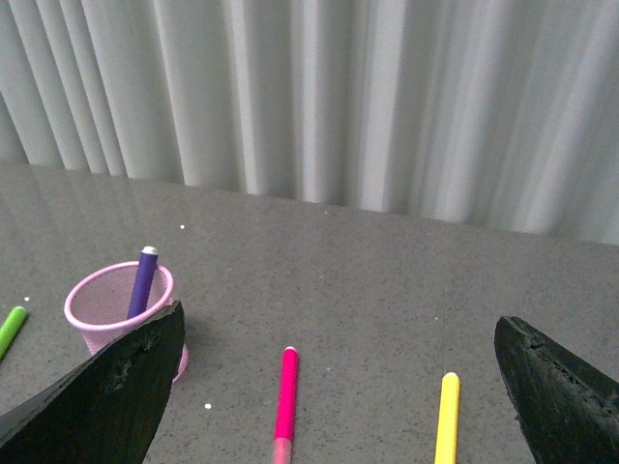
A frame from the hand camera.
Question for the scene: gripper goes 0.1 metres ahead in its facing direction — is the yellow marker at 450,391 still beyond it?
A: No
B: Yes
B
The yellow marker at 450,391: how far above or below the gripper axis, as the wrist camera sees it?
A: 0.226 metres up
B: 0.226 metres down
B
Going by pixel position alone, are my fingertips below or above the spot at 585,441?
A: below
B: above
B
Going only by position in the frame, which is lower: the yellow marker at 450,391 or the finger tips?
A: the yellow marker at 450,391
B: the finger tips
A
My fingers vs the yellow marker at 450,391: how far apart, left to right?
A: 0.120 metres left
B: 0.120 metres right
B
